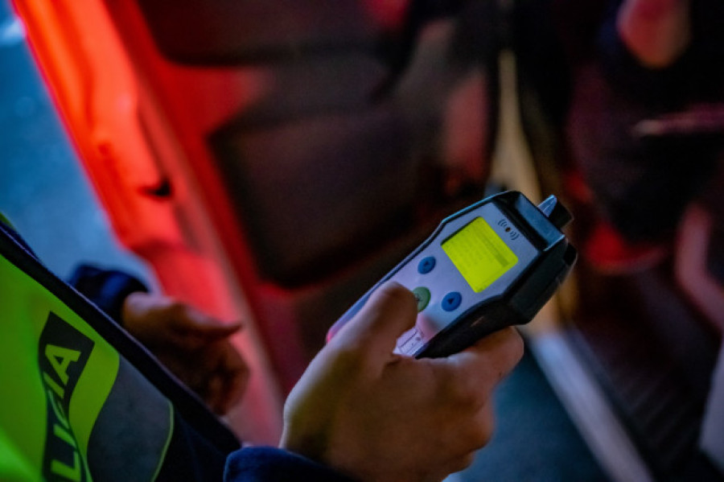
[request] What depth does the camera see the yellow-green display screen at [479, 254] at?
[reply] 0.472 m.
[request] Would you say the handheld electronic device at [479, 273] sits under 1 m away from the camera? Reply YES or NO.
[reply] YES.
